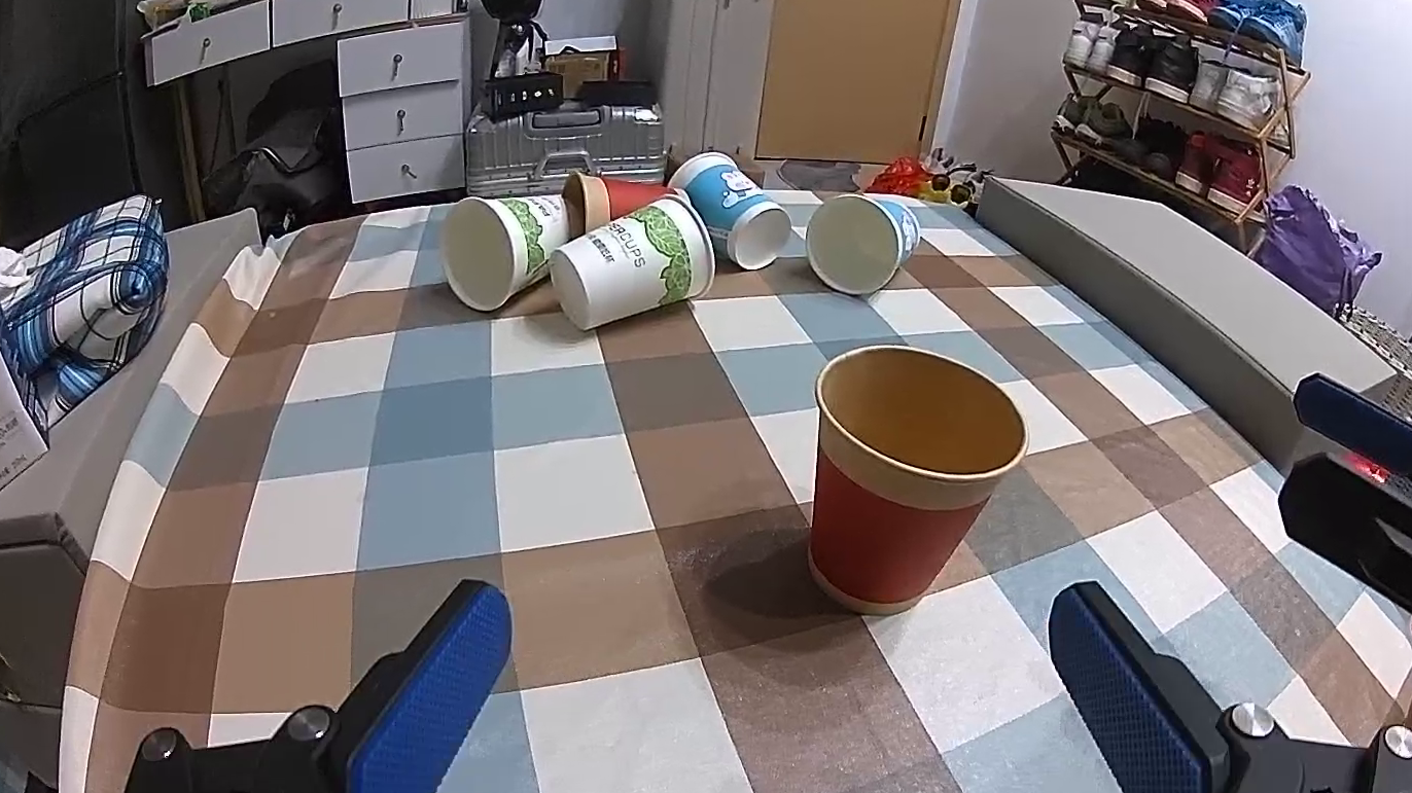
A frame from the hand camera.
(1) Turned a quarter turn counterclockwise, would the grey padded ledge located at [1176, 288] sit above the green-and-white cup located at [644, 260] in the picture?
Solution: yes
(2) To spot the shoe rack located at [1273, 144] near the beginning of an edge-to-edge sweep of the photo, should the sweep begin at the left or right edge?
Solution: right
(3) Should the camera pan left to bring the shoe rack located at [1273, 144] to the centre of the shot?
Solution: no
